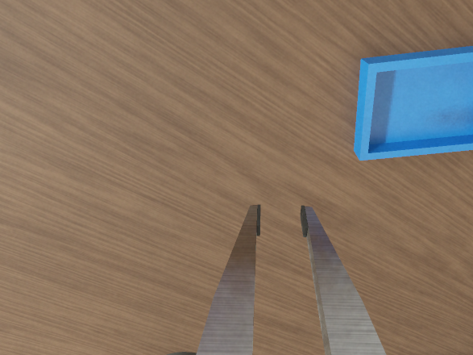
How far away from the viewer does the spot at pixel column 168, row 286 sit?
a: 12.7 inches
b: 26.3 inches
a: 12.7 inches
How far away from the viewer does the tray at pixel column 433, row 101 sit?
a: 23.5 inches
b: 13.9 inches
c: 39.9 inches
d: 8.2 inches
d: 8.2 inches
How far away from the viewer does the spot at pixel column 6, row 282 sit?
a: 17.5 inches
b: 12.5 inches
b: 12.5 inches
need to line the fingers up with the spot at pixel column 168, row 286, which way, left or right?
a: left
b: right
a: left
